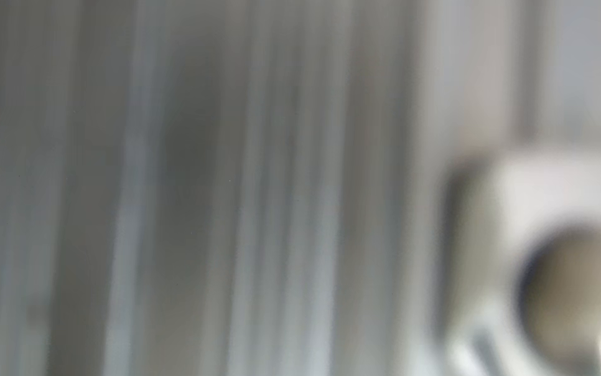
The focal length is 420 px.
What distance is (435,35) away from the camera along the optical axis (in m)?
0.05

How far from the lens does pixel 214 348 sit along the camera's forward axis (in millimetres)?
45

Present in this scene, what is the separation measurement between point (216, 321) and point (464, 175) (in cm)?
3.0

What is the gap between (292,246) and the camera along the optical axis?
0.05m

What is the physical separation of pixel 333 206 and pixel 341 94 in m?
0.01

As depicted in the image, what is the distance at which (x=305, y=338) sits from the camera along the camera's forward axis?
0.05 meters

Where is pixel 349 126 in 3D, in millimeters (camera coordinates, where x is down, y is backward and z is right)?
(-7, -49, 5)

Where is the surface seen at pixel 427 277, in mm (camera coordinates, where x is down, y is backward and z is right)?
(9, -50, 13)

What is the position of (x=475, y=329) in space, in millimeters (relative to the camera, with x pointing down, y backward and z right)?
(13, -51, 17)

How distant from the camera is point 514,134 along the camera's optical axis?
0.05 m

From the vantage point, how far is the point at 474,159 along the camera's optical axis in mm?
50

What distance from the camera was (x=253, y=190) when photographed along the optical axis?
46 mm

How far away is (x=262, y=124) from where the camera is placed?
0.153 ft

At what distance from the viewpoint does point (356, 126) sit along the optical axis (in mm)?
49
